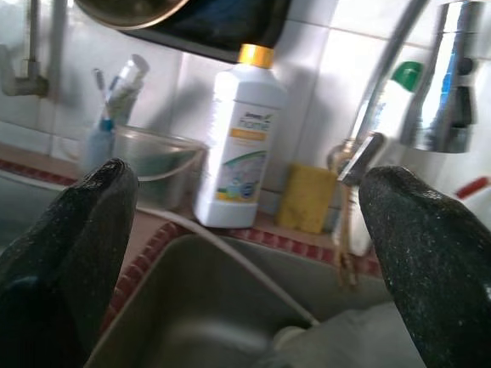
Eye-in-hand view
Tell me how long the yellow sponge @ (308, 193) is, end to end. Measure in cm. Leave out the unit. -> 8.9
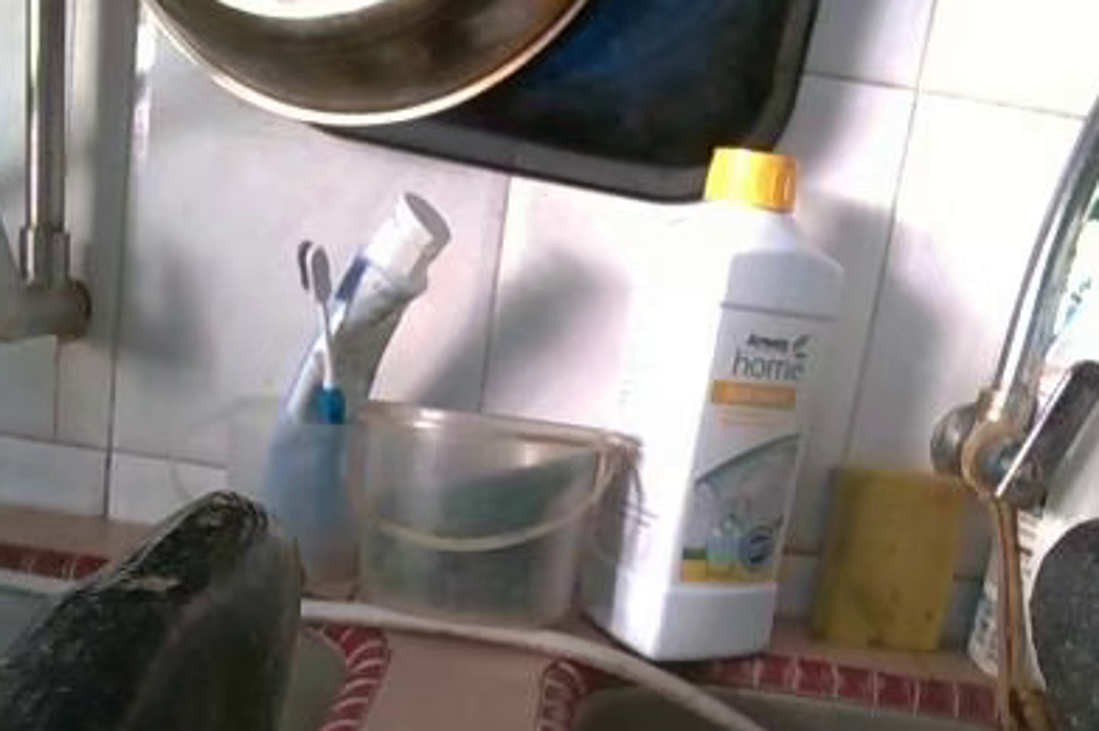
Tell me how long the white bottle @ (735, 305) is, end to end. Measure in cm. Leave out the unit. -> 22.3
